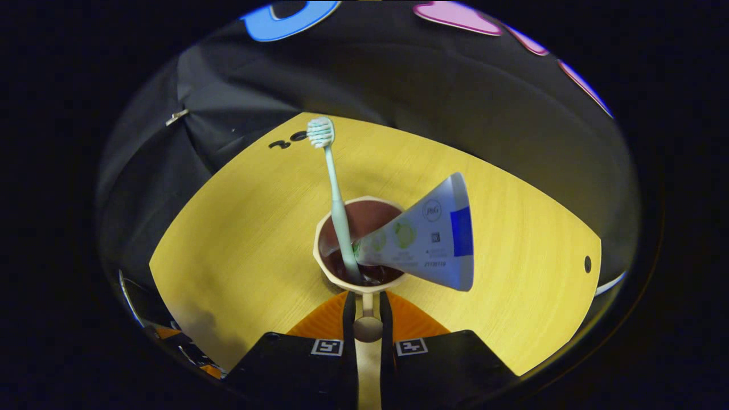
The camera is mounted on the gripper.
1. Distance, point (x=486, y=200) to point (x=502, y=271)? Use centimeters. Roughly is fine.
14 cm
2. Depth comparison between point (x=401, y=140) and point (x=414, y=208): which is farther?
Point (x=401, y=140)
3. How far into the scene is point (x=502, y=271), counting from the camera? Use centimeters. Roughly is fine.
20 cm
